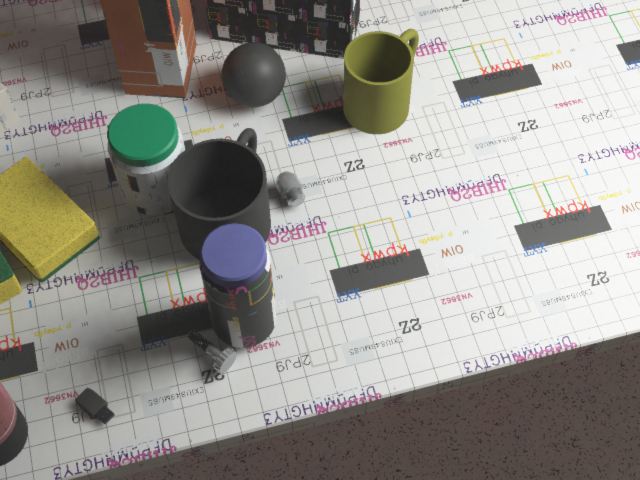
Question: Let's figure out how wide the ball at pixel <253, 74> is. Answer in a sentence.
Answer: My estimate is 2.6 inches.

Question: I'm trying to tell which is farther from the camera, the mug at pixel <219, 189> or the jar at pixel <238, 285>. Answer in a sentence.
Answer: That would be the mug.

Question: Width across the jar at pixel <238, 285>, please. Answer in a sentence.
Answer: I'd put it at 2.3 inches.

